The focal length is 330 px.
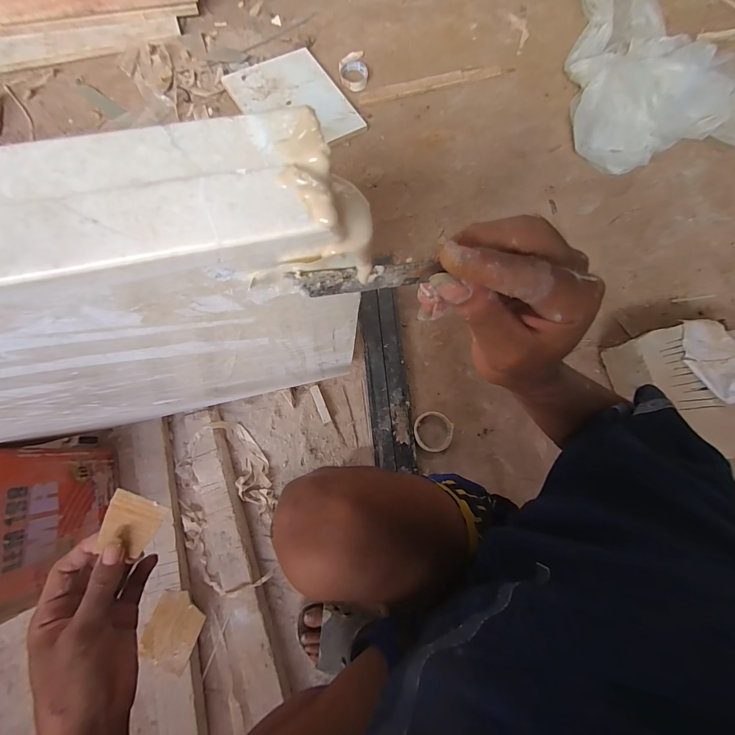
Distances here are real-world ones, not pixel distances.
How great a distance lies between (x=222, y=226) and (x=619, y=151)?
120.5 cm

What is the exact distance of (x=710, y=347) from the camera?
64.0 centimetres

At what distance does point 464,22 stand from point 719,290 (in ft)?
3.620

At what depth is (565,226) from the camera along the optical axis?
86.3cm

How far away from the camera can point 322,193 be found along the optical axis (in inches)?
3.67

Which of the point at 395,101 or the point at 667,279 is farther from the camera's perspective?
the point at 395,101

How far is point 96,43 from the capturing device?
1036 millimetres

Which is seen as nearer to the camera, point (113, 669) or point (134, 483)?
point (113, 669)

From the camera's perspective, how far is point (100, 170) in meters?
0.088

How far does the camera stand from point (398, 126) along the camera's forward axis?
38.90 inches

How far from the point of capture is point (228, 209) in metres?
0.090

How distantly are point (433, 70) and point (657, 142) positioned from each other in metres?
0.700

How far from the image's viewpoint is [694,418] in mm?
629

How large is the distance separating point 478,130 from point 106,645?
49.96 inches

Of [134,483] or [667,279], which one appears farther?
[667,279]

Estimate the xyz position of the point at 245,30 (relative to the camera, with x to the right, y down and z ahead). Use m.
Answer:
(-0.401, -1.104, 1.085)

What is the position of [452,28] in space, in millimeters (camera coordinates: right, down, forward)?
(274, -1097, 1070)

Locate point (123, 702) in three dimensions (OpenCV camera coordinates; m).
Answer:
(-0.191, 0.262, 0.259)

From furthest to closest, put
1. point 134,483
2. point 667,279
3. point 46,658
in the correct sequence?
1. point 667,279
2. point 134,483
3. point 46,658

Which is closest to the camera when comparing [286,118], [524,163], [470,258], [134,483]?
[286,118]

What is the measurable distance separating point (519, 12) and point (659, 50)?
443 millimetres

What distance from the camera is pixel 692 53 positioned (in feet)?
3.090

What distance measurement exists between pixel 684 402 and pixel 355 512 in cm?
69.8
